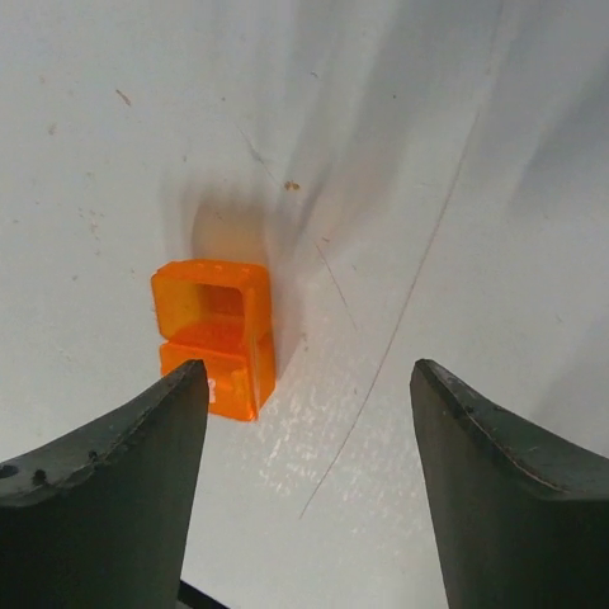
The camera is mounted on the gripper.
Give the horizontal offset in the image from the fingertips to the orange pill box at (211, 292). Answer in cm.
3.6 to the left

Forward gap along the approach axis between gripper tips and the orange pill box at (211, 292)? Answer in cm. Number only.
4.9

